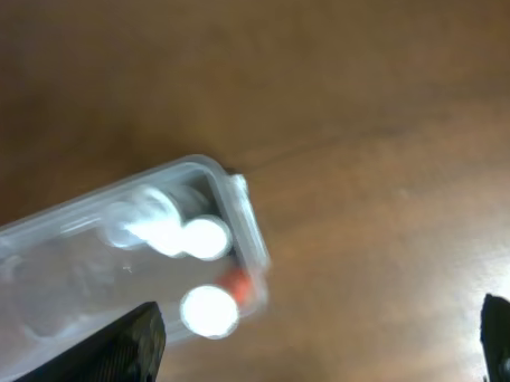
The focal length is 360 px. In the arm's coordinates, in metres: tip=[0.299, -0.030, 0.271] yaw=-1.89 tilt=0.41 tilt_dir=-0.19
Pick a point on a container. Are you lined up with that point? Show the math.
Container: pixel (54, 274)
Spot straight below the gripper: (324, 216)
Error right in the picture ≈ -0.299 m
Error up in the picture ≈ -0.068 m
Picture right, in the arm's axes = (cos(yaw), sin(yaw)) = (cos(-1.89), sin(-1.89)) = (-0.314, -0.949)
Picture up, in the arm's axes = (-sin(yaw), cos(yaw)) = (0.949, -0.314)
Move = error right × picture right + error up × picture up = -0.299 × (-0.314, -0.949) + (-0.068) × (0.949, -0.314) = (0.029, 0.305) m
New position = tip + move = (0.299, -0.030) + (0.029, 0.305) = (0.328, 0.275) m
Distance to move = √(0.029² + 0.305²) = 0.306 m
Lined up (within 0.02 m)? 0.306 ≥ 0.02, so no
